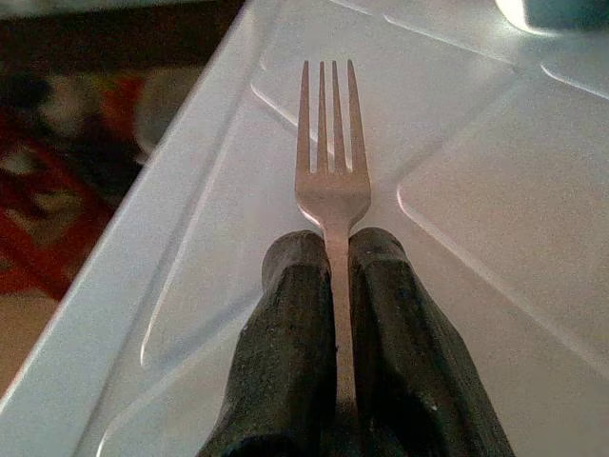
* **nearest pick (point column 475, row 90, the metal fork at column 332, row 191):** metal fork at column 332, row 191
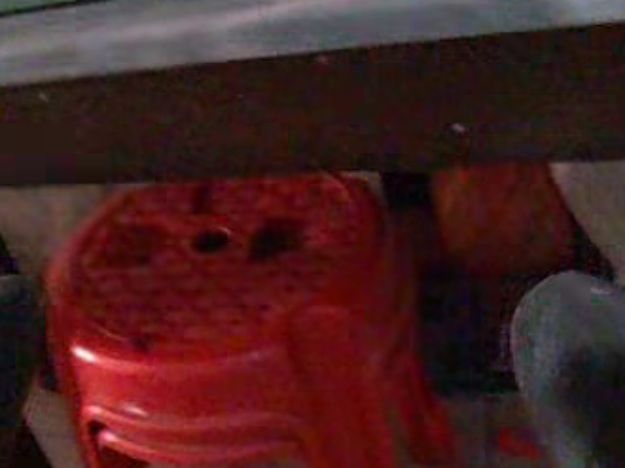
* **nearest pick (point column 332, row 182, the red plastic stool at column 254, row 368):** red plastic stool at column 254, row 368
